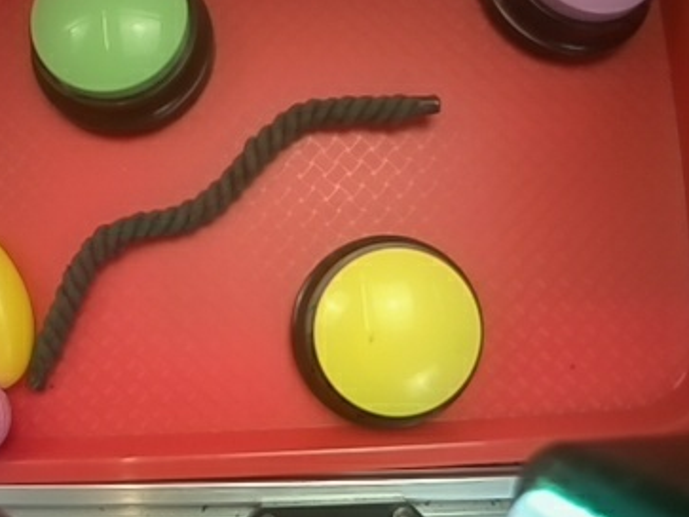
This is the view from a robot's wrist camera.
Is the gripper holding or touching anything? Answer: No, the gripper doesn't appear to be holding or touching anything.
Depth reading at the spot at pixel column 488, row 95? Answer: Depth: 32.4 centimeters.
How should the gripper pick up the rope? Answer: Pinch it across its middle and lift gently.
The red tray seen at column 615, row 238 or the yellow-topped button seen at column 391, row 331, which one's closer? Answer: Should be the yellow-topped button.
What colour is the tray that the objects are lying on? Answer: Red
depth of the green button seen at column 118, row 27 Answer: Looks like 27.1 centimeters.
